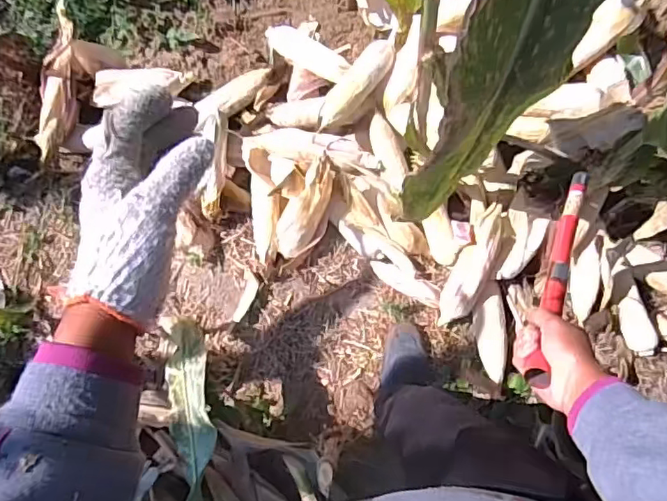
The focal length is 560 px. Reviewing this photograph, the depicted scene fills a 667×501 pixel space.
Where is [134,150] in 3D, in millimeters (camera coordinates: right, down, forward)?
(-127, -64, 354)

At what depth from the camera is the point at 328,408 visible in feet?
4.029

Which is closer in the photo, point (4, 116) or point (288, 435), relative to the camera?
point (288, 435)

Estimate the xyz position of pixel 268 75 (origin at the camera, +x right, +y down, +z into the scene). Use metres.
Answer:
(-0.150, -0.406, 1.288)

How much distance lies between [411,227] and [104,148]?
942mm

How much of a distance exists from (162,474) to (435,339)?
635mm

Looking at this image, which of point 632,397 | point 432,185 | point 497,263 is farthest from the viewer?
point 497,263

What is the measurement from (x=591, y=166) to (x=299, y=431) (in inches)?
31.56

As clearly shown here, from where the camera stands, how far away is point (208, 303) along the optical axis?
1286 millimetres

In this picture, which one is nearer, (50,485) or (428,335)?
(50,485)

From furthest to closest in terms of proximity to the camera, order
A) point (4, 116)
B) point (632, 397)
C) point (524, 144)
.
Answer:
1. point (4, 116)
2. point (524, 144)
3. point (632, 397)

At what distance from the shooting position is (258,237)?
4.194ft

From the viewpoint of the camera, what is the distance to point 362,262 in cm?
127.8

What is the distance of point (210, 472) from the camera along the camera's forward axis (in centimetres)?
114.2

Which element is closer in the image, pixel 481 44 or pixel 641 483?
pixel 481 44

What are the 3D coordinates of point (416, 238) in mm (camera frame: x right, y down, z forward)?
(184, -25, 1237)

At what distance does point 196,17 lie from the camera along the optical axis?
1303 millimetres

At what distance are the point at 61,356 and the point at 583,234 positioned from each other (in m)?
1.109

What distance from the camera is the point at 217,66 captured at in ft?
4.378

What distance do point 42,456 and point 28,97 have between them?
1.337 metres

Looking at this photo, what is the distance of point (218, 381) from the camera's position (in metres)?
1.253

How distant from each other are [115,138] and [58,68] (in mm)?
1130

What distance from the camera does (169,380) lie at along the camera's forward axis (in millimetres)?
1072
